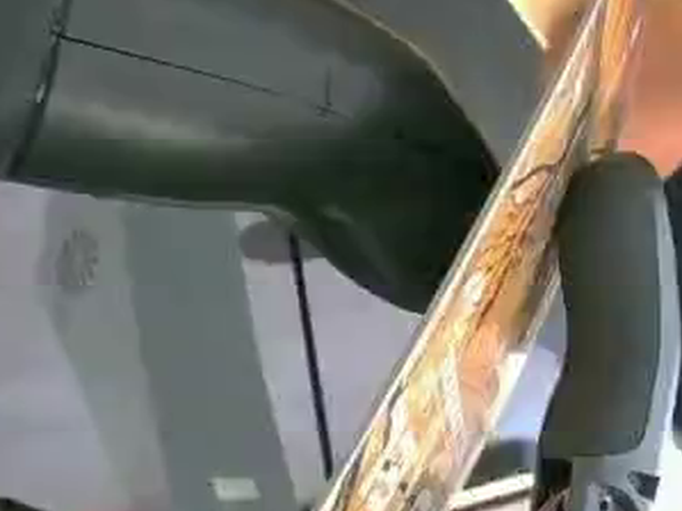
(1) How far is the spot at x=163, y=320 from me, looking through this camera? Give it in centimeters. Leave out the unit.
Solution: 132
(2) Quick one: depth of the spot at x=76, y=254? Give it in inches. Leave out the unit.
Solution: 56
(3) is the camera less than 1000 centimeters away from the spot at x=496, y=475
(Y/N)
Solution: Y.
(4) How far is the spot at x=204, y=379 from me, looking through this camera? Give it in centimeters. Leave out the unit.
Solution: 132
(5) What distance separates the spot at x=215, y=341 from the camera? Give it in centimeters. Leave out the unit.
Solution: 137
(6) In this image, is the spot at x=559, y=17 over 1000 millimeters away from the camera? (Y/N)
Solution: N.
